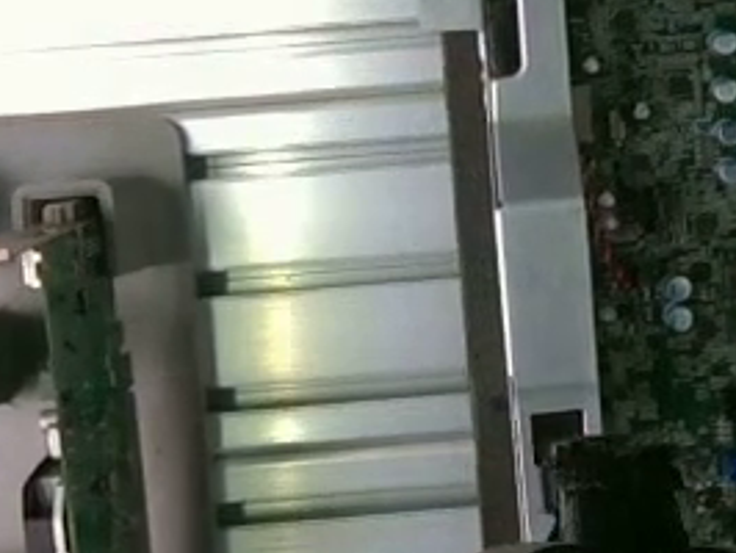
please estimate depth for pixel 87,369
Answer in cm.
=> 32.4 centimetres
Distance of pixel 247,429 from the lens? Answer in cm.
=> 38.9 centimetres
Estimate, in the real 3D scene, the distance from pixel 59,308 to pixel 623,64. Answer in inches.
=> 7.1 inches
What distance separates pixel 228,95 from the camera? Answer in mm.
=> 375 millimetres
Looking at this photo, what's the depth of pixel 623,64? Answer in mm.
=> 337 millimetres
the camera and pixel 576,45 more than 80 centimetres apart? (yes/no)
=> no
